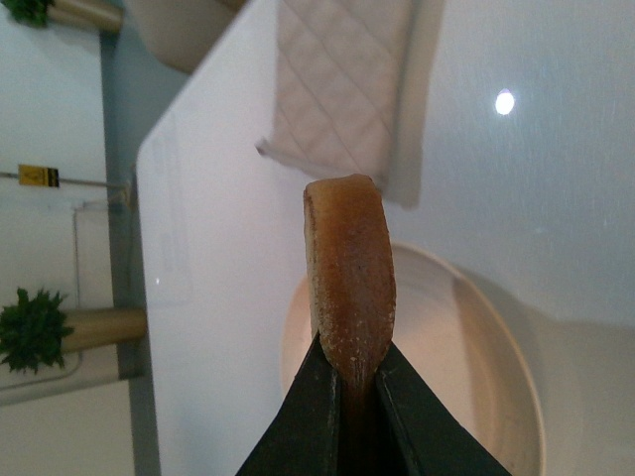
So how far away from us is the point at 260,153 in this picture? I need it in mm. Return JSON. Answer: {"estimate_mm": 409}
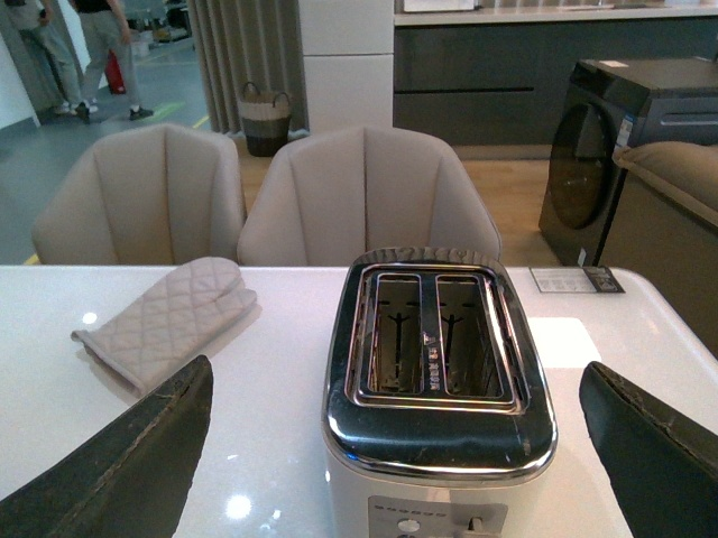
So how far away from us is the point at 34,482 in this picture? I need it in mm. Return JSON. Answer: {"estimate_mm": 64}
